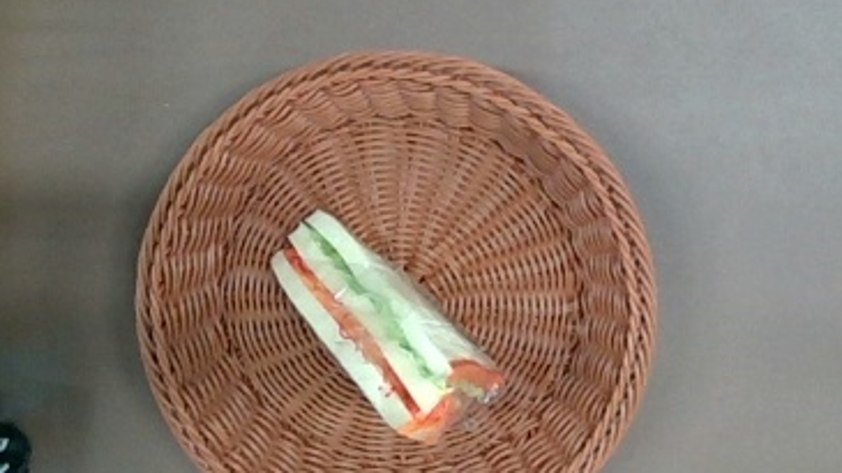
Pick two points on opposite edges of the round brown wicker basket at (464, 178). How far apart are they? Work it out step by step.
True size ≈ 29.3 cm
Edges: (137, 306), (653, 306)
Apparent size = 653 - 137 = 516 px
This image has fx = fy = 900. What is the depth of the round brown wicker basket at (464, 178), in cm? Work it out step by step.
Distance from the camera = focal length · true size / apparent size = 900 · 29.3 / 516 = 51.1 cm
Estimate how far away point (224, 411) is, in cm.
54.0
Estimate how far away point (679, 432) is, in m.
0.565
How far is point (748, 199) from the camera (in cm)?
54.8
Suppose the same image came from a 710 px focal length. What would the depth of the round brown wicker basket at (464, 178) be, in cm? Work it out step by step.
Distance from the camera = focal length · true size / apparent size = 710 · 29.3 / 516 = 40.3 cm
